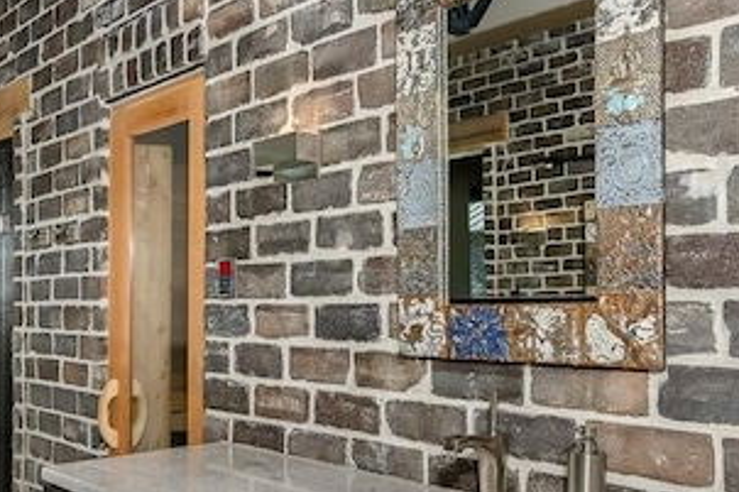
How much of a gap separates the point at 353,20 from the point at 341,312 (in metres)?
0.75

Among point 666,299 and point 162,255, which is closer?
point 666,299

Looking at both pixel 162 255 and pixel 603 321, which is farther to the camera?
pixel 162 255

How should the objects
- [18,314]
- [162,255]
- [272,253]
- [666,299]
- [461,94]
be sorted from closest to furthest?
[666,299], [461,94], [272,253], [162,255], [18,314]

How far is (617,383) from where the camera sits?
5.02 ft

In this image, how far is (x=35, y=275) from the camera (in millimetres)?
3369

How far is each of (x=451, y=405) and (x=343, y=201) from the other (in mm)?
604

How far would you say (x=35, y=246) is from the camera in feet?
11.1

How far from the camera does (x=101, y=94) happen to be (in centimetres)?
303

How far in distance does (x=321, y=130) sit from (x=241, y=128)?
15.0 inches

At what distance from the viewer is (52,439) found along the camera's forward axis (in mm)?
3160

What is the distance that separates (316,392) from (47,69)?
2.17m

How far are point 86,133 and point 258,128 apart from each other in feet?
3.75

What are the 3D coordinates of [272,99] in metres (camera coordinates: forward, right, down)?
(2.28, -0.29, -0.42)

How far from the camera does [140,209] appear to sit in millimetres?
2896

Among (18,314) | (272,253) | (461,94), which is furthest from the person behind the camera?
(18,314)

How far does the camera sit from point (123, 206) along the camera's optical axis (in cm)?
293

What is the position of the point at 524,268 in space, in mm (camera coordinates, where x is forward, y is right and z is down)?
(1707, 320, 51)

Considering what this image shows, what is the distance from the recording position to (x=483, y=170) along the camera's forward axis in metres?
1.79

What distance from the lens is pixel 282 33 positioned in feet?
7.45

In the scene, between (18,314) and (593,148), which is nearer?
(593,148)

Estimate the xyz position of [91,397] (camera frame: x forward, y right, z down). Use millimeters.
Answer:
(2967, -1110, 604)

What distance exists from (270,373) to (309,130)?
69cm
